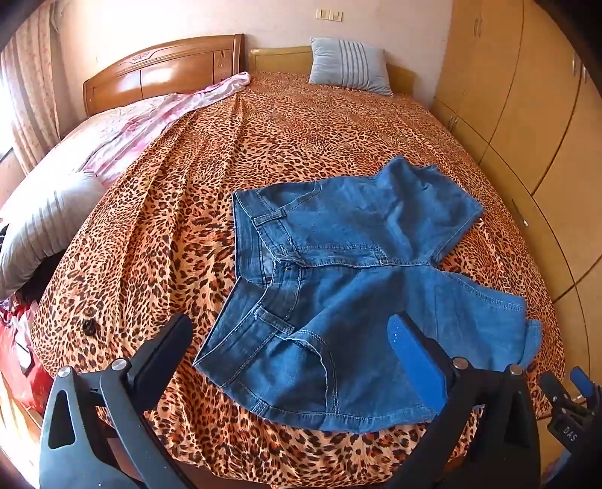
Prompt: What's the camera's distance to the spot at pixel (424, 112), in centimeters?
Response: Roughly 100.7 cm from the viewpoint.

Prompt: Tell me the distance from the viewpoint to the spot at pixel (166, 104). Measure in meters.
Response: 1.130 m or so.

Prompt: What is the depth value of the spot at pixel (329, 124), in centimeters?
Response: Close to 63.8 cm.

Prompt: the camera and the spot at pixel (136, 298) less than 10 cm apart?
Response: no

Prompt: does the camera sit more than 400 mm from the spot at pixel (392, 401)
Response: no

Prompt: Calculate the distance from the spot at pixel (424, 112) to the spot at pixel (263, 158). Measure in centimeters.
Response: roughly 113.7 cm

